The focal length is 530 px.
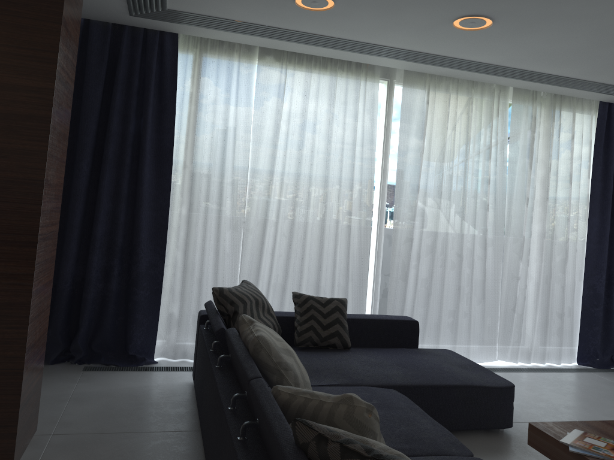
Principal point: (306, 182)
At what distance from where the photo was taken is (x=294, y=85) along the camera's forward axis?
4.47 meters

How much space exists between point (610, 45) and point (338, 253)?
8.38ft

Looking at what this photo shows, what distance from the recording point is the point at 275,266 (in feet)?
14.5

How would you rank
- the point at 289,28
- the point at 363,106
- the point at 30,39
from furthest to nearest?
the point at 363,106
the point at 289,28
the point at 30,39

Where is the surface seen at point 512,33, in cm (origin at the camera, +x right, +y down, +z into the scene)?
(138, -101, 356)

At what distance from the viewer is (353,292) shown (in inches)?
180

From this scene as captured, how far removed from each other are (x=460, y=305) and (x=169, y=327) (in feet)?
8.33

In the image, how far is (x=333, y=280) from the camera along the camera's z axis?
4481 mm

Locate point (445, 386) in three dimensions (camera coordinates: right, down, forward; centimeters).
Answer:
(81, 119, 310)

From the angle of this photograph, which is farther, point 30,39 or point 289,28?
point 289,28

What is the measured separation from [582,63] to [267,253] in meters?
2.89

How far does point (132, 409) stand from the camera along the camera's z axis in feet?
10.3

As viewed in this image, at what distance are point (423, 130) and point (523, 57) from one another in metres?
1.01

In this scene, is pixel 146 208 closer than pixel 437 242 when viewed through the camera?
Yes

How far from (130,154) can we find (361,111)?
6.41 feet

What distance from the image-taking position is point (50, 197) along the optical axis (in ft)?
8.35

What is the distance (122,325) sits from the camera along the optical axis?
13.3ft

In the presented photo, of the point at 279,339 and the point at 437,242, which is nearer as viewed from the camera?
the point at 279,339

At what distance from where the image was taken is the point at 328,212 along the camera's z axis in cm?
454

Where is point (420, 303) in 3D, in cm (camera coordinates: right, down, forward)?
(100, 107, 467)

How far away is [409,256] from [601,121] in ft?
7.92

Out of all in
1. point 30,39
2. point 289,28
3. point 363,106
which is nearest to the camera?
point 30,39

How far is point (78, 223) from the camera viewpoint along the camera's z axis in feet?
12.8
